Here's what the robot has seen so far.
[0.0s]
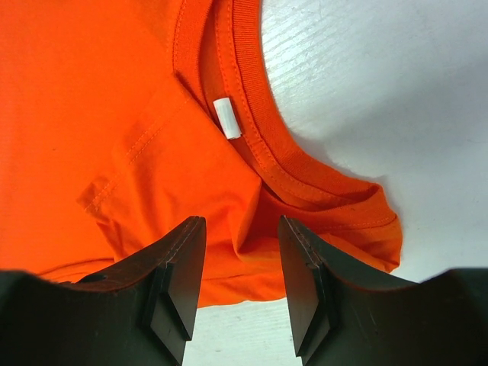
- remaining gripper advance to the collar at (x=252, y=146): 63 mm
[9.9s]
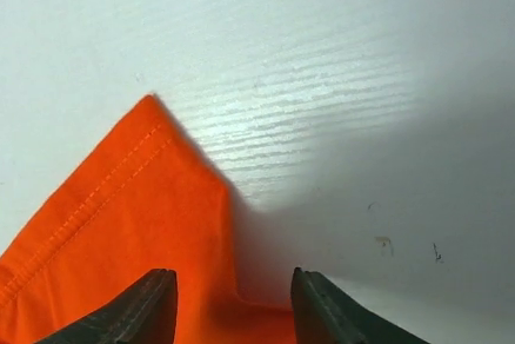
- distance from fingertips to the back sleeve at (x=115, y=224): 55 mm
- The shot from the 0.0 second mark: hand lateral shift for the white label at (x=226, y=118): left: 7 mm
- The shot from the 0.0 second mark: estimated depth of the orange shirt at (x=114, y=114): 225 mm
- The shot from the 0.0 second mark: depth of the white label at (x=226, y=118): 190 mm
